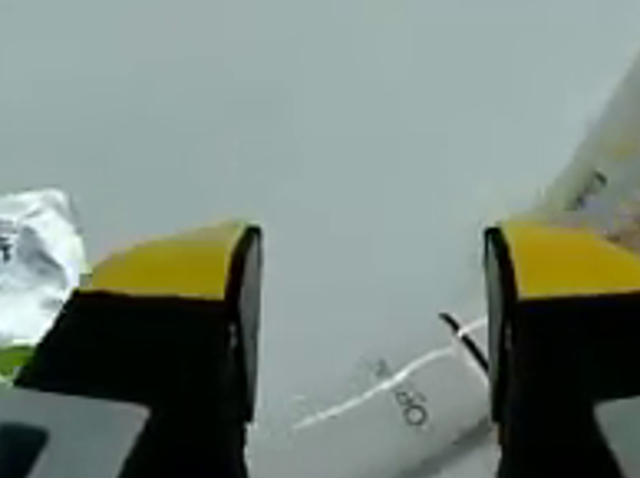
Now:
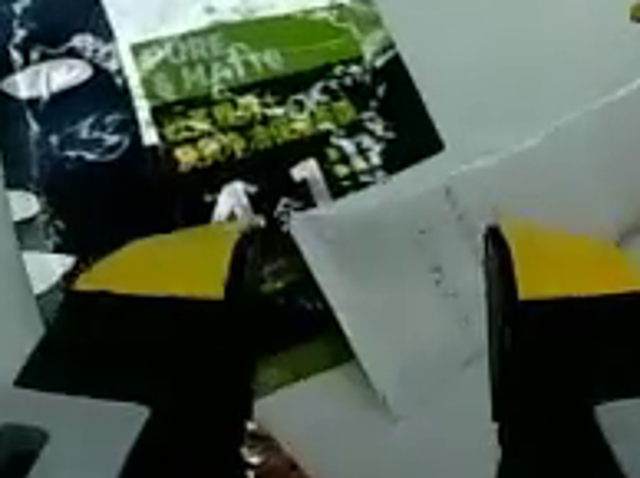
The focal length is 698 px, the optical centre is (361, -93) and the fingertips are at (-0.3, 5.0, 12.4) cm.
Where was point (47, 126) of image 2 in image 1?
out of view
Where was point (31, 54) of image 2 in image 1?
out of view
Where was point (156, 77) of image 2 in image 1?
out of view
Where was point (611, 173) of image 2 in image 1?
[354, 460]
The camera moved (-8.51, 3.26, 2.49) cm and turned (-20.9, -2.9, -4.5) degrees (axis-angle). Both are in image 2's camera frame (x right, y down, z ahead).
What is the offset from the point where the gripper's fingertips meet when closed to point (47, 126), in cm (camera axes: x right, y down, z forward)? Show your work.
In image 1: out of view, so can't triangulate
Depth by eye ≈ 15.5 cm
Right of the camera ≈ -7.8 cm
Down from the camera ≈ 5.5 cm
From the fingertips = (right, down, depth) - fingertips = (-7.8, 5.5, 15.5) - (-0.3, 5.0, 12.4) = (-7.5, 0.5, 3.1) cm
Between the fingers? no
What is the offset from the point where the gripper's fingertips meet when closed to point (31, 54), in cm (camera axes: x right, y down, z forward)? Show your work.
In image 1: out of view, so can't triangulate
Depth by eye ≈ 16.5 cm
Right of the camera ≈ -8.6 cm
Down from the camera ≈ 3.8 cm
From the fingertips = (right, down, depth) - fingertips = (-8.6, 3.8, 16.5) - (-0.3, 5.0, 12.4) = (-8.3, -1.2, 4.1) cm
Between the fingers? no
